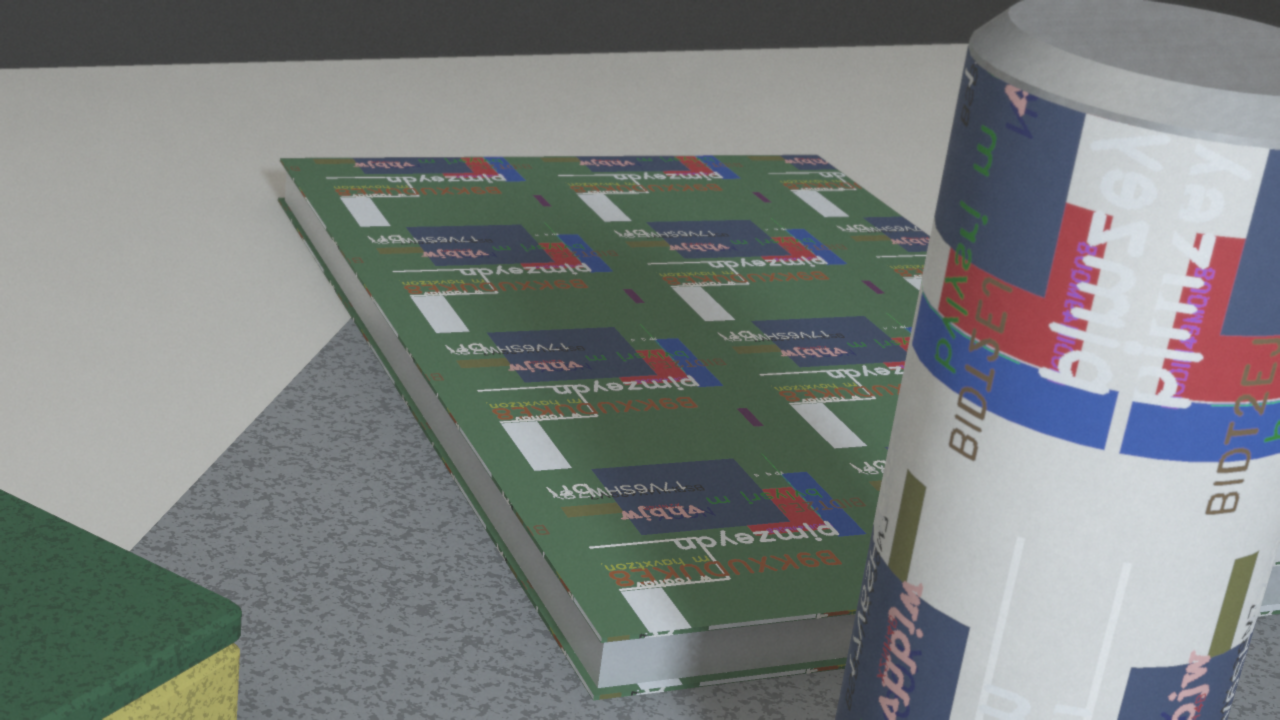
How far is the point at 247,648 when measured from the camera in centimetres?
32.9

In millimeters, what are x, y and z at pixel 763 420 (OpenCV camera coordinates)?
(26, 13, 409)

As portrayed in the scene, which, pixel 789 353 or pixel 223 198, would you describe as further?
pixel 223 198

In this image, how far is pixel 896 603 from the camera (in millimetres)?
256

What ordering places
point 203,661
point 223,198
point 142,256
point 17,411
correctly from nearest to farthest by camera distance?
point 203,661 < point 17,411 < point 142,256 < point 223,198

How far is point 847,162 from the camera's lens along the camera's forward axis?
63.2 cm

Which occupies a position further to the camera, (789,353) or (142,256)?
(142,256)

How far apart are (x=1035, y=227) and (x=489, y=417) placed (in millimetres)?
187

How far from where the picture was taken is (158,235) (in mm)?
497

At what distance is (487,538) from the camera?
0.37m

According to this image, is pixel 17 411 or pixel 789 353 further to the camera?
pixel 789 353

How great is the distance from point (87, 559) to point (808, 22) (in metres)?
0.64

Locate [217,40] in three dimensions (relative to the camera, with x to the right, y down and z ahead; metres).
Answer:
(-0.164, -0.124, 0.744)

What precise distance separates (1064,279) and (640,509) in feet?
0.50

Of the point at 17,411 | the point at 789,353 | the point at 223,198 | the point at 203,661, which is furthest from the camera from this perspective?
the point at 223,198

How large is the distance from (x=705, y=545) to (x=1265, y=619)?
11.7 cm

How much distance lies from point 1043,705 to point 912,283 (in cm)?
26.1

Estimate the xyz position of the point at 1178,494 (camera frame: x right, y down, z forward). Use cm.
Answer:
(6.5, 1.6, 23.2)

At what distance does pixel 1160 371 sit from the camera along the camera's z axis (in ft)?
0.74

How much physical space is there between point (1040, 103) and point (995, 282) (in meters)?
0.02

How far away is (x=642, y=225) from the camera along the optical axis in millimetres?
512

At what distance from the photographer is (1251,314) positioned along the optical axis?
0.22m

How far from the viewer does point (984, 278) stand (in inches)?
9.22
